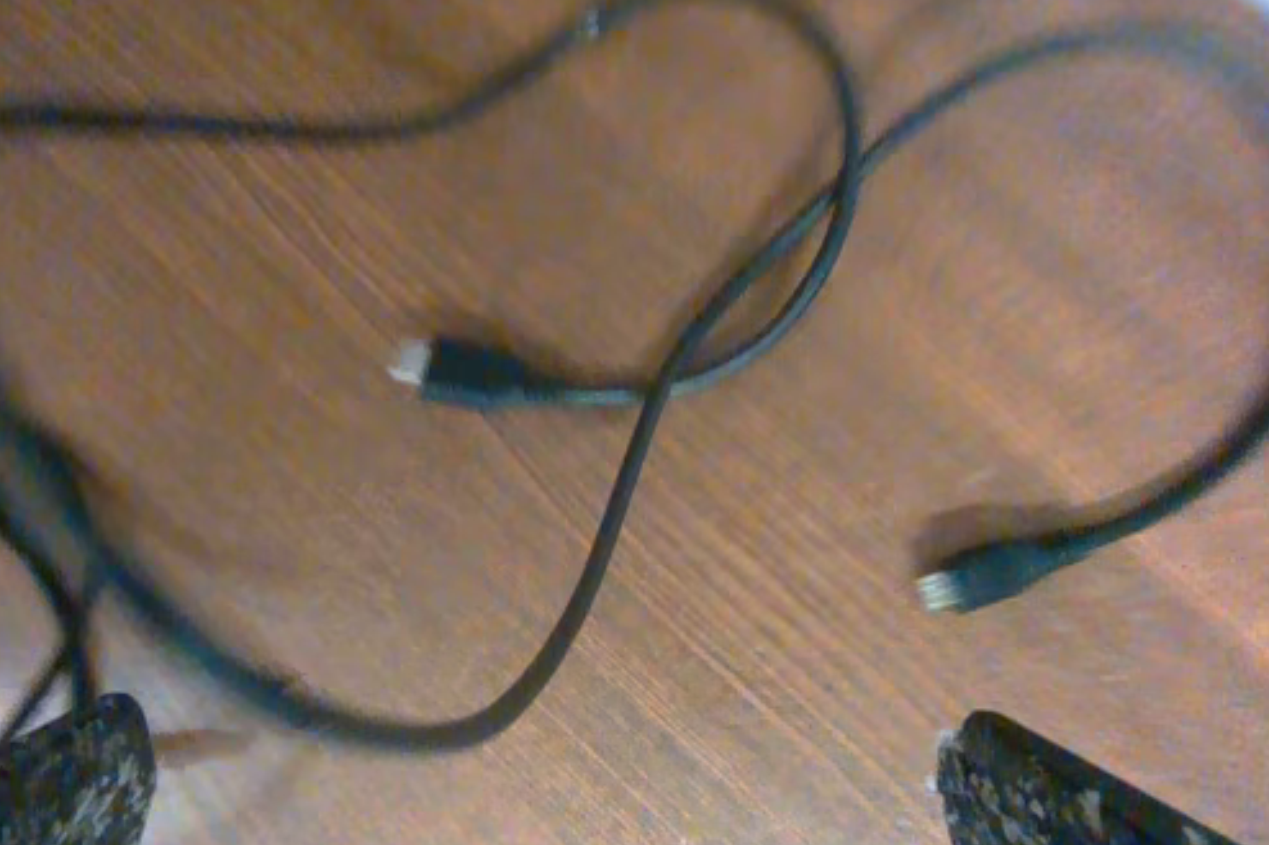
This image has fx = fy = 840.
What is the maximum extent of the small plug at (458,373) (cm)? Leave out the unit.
4.7

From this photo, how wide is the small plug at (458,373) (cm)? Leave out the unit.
2.0

